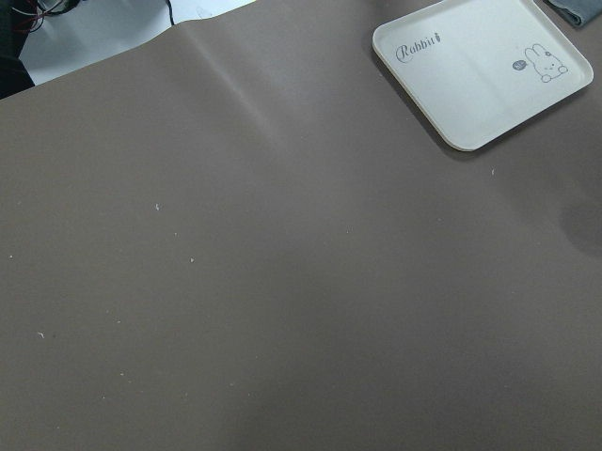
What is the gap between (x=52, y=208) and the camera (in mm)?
456

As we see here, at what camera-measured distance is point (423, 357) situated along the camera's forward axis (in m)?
0.472

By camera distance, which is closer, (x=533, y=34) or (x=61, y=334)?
(x=61, y=334)

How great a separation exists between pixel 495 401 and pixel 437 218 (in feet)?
0.700

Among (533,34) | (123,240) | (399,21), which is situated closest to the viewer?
(123,240)

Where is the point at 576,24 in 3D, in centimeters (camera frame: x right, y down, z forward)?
(44.7, -33.1, 70.7)

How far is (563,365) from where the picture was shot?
0.497 metres

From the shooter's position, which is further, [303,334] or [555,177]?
[555,177]

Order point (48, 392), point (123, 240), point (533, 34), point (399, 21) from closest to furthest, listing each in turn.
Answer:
point (48, 392) < point (123, 240) < point (399, 21) < point (533, 34)

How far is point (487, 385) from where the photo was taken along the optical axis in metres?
0.473

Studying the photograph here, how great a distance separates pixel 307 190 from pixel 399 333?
7.56 inches

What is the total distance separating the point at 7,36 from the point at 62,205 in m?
0.276

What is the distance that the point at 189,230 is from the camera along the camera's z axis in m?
0.474

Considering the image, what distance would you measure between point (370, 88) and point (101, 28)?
423 mm

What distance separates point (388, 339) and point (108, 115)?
1.326 ft

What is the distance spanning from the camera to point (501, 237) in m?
0.543

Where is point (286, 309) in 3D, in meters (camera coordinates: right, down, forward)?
(-0.016, 0.086, 0.463)

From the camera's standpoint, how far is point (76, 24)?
660 millimetres

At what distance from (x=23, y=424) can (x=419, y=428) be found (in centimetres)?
37.3

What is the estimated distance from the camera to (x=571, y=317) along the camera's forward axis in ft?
1.710

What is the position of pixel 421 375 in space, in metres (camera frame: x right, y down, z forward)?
(0.128, 0.157, 0.465)

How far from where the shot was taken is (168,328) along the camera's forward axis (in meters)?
0.436

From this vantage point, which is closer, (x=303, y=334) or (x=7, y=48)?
(x=303, y=334)
